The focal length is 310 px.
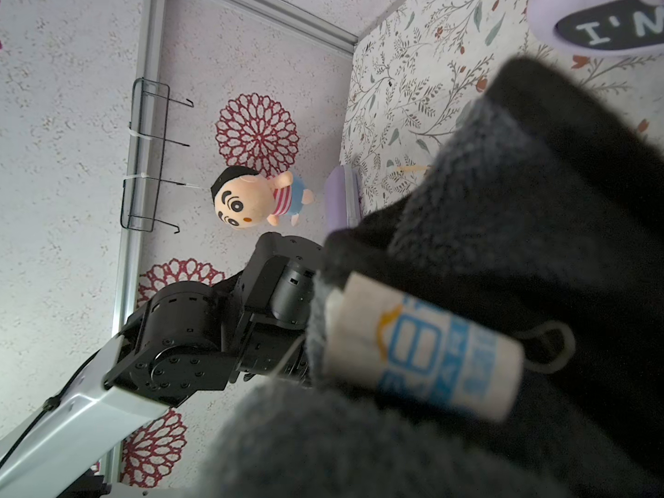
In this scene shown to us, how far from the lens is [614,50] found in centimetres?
18.1

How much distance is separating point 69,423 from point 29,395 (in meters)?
0.501

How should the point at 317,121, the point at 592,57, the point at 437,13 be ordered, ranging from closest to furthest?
the point at 592,57, the point at 437,13, the point at 317,121

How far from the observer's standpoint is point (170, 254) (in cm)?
66.9

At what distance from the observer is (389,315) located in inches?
2.25

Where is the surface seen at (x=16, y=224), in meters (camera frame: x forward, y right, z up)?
(0.583, -0.512, 0.039)

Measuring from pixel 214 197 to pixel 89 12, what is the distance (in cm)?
33.8

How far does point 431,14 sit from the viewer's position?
410mm

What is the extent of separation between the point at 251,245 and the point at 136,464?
47.9 cm

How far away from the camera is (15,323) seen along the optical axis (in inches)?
23.87

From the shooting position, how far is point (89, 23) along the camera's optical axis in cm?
56.5

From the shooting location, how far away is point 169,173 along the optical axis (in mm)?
641

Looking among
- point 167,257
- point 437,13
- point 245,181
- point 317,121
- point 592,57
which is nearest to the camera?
point 592,57

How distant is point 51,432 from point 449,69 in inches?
19.96

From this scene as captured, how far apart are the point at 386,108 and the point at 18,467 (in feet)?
1.811

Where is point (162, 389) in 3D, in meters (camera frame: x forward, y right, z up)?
(0.267, -0.130, -0.102)

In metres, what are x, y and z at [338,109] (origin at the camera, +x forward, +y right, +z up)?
(0.736, 0.021, 0.310)

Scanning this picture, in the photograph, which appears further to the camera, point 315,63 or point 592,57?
point 315,63

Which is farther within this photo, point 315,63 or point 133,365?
point 315,63

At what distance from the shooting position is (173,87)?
620 mm

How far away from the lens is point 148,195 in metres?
0.615

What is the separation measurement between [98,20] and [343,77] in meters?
0.449
